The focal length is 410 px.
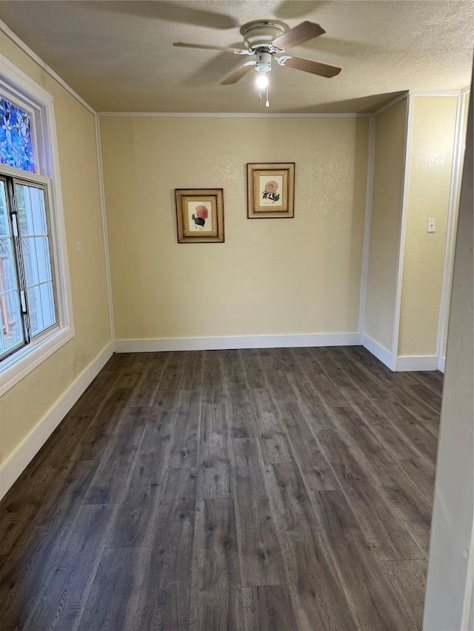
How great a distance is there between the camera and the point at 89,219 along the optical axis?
3.84 meters

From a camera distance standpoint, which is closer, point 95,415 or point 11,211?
point 11,211

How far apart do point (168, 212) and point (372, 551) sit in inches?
141

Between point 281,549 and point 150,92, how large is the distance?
3475 millimetres

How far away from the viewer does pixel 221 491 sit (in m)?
2.20

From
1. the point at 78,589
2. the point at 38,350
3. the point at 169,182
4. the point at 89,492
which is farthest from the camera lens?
the point at 169,182

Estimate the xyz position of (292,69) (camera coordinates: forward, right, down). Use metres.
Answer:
(2.90, 0.40, -1.77)

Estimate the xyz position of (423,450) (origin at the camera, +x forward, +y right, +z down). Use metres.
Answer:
(2.58, 1.18, 0.86)

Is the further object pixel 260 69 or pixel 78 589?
pixel 260 69

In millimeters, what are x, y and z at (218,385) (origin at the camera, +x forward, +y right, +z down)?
(3643, -163, 632)

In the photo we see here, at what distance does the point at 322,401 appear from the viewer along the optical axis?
3297 mm

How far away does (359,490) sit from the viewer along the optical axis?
2.19 meters

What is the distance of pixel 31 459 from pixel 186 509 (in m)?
1.10

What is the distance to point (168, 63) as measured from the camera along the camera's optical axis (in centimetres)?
280

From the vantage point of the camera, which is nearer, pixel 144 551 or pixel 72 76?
pixel 144 551

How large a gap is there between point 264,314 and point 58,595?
3.39 metres

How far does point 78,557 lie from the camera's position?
5.79ft

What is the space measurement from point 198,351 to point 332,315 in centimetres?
160

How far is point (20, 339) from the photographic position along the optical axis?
2598 mm

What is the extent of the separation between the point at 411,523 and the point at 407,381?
6.32 ft

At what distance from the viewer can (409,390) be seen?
3.49 m

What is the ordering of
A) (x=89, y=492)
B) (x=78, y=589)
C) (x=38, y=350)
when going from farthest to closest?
(x=38, y=350)
(x=89, y=492)
(x=78, y=589)

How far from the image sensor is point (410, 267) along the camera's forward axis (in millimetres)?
3744
